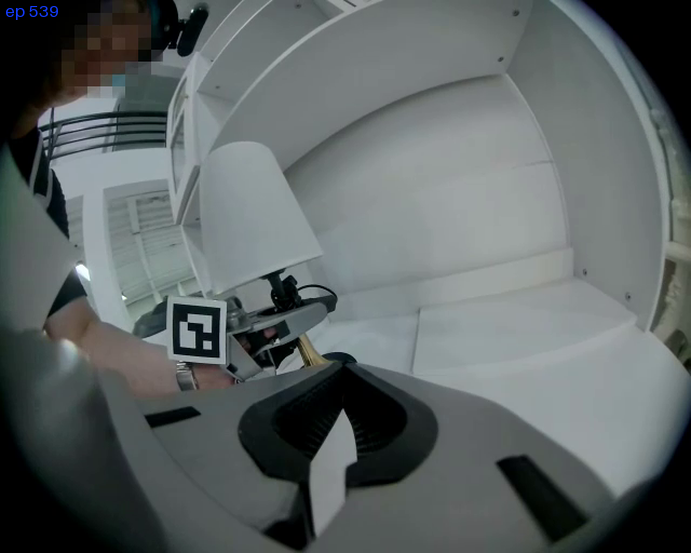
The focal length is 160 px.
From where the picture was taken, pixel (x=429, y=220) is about 0.328 m away.
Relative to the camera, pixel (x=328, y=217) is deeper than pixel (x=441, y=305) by 0.084 m.
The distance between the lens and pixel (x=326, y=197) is 0.417 m.
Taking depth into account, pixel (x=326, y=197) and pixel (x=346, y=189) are 0.061 m apart.
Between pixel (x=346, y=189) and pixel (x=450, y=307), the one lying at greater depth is pixel (x=346, y=189).
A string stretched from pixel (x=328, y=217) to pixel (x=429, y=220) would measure 0.258 m.
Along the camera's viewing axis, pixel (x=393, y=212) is 0.357 m out.
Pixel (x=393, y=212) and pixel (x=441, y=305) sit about 0.245 m from each other.
